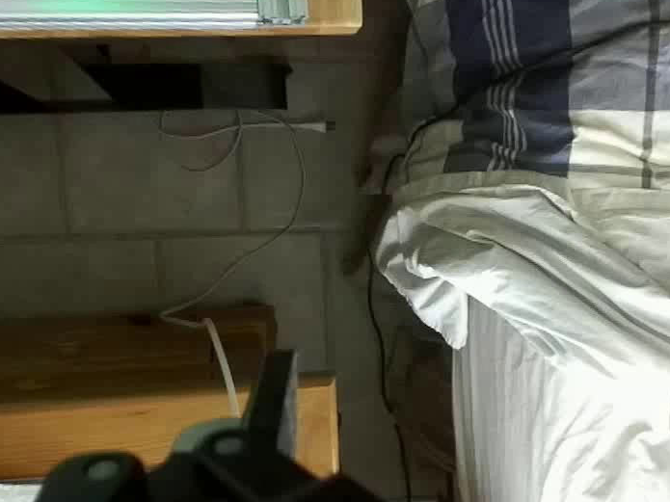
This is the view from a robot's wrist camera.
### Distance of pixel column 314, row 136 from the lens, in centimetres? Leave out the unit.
134

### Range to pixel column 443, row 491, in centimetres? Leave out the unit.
130

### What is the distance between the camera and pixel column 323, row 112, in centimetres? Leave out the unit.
133

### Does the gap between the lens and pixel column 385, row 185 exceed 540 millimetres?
yes

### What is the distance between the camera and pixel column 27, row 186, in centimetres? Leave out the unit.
126

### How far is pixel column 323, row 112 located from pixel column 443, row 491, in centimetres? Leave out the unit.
75

